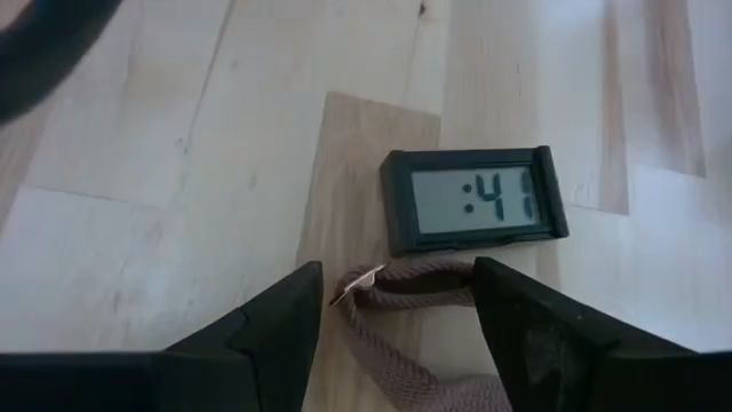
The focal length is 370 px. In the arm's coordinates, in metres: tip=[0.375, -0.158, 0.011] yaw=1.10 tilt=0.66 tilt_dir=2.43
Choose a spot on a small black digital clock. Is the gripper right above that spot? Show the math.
Small black digital clock: pixel (475, 199)
Going straight down, the gripper lands at: (393, 278)
Error right in the image: about 0.029 m
Error up in the image: about 0.027 m
Image right, in the arm's axes = (cos(yaw), sin(yaw)) = (cos(1.10), sin(1.10)) = (0.454, 0.891)
Image up, in the arm's axes = (-sin(yaw), cos(yaw)) = (-0.891, 0.454)
Move = error right * image right + error up * image up = 0.029 * (0.454, 0.891) + 0.027 * (-0.891, 0.454) = (-0.011, 0.038) m
Target = tip + move = (0.375, -0.158) + (-0.011, 0.038) = (0.364, -0.120) m
Length of the move = sqrt((-0.011)^2 + 0.038^2) = 0.040 m
Lined up (within 0.02 m)? 0.040 >= 0.02, so no
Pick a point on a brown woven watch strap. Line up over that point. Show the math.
Brown woven watch strap: pixel (423, 287)
Going straight down, the gripper lands at: (393, 278)
Error right in the image: about 0.010 m
Error up in the image: about -0.003 m
Image right, in the arm's axes = (cos(yaw), sin(yaw)) = (cos(1.10), sin(1.10)) = (0.454, 0.891)
Image up, in the arm's axes = (-sin(yaw), cos(yaw)) = (-0.891, 0.454)
Move = error right * image right + error up * image up = 0.010 * (0.454, 0.891) + (-0.003) * (-0.891, 0.454) = (0.007, 0.008) m
Target = tip + move = (0.375, -0.158) + (0.007, 0.008) = (0.382, -0.150) m
Length of the move = sqrt(0.007^2 + 0.008^2) = 0.011 m
Lined up already (within 0.02 m)? 0.011 < 0.02, so yes
